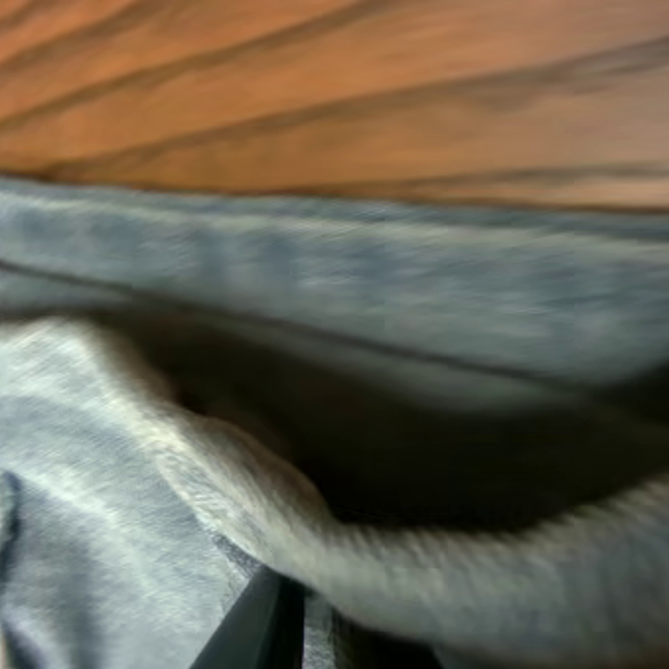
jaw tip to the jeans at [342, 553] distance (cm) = 1
